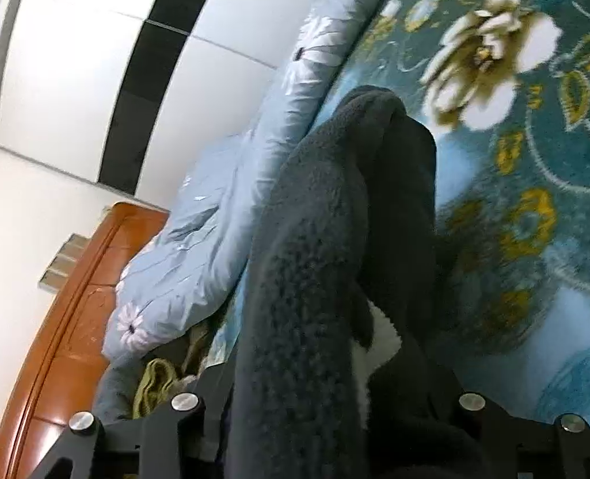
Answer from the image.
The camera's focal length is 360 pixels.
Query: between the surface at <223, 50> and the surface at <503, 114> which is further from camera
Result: the surface at <223, 50>
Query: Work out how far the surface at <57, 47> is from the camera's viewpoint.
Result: 1521 mm
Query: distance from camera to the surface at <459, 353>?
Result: 171 mm
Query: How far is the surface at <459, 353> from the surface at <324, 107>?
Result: 564 mm
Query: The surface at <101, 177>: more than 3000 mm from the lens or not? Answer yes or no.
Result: no
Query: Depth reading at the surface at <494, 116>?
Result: 196 mm
